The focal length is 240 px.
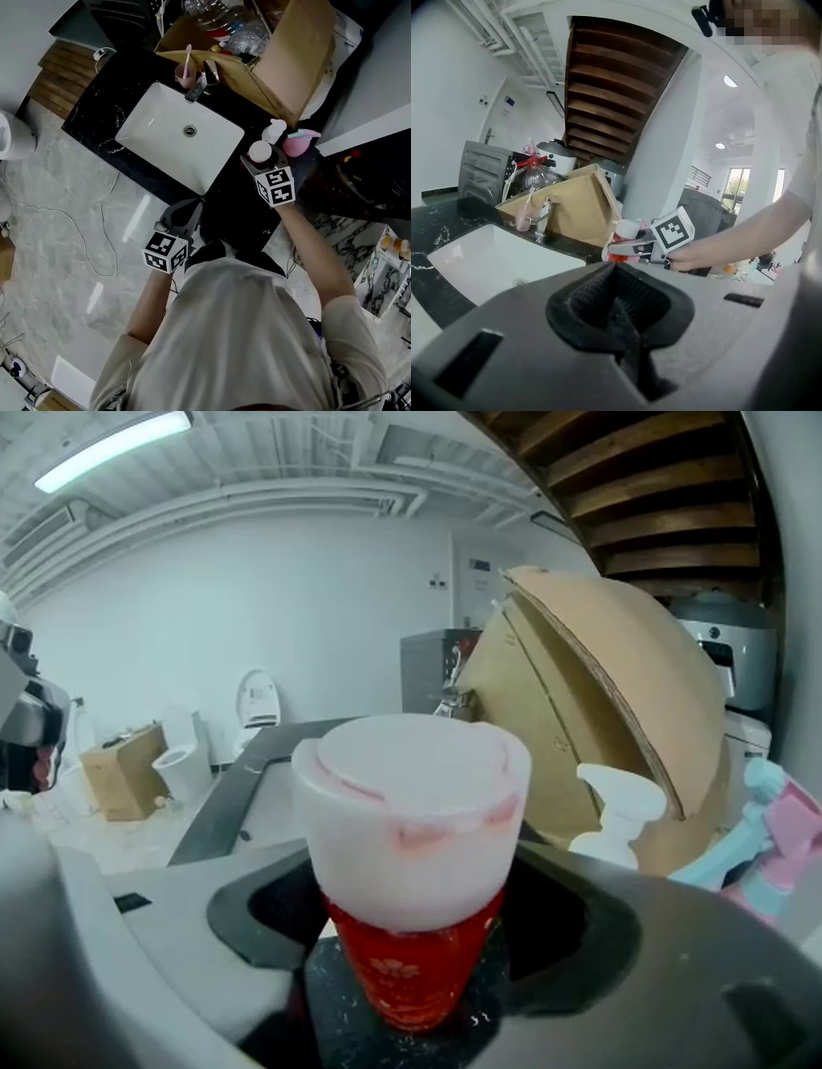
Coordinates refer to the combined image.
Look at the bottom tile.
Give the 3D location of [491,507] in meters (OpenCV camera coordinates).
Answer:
(0.874, -2.543, 1.803)

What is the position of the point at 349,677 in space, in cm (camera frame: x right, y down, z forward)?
(-62.3, -62.2, 229.5)

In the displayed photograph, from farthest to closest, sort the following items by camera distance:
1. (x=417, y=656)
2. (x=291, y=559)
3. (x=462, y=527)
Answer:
(x=462, y=527), (x=291, y=559), (x=417, y=656)

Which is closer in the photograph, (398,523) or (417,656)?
(417,656)

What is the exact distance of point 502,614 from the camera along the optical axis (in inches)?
8.79

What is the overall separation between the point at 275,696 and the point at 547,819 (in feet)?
7.460

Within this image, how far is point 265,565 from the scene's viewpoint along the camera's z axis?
5.421 feet

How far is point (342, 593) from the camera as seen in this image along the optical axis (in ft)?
6.534

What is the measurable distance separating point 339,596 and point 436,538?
4.266 feet

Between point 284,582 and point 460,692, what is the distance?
234.4 centimetres

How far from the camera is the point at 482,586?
245.5cm

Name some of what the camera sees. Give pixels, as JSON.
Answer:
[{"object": "bottle", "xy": [416, 942]}]

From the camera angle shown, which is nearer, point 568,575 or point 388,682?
point 568,575

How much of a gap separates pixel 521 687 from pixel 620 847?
0.189 m

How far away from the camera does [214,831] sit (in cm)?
29.6

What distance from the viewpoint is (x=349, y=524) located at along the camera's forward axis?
1757mm

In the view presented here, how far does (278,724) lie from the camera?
2025mm

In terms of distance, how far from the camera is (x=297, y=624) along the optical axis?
76.62 inches
